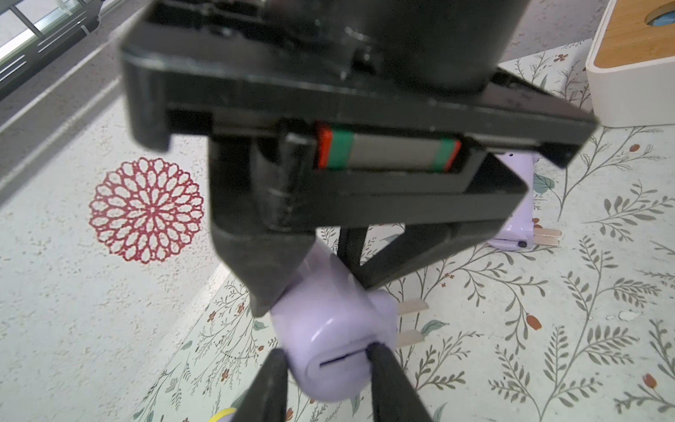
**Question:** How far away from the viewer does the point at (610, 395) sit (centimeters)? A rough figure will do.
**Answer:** 18 cm

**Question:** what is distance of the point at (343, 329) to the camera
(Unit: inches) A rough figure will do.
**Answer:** 4 in

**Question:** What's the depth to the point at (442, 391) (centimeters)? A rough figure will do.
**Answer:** 24 cm

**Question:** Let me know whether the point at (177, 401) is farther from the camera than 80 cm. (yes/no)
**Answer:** No

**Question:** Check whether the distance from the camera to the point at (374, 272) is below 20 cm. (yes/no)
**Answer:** Yes

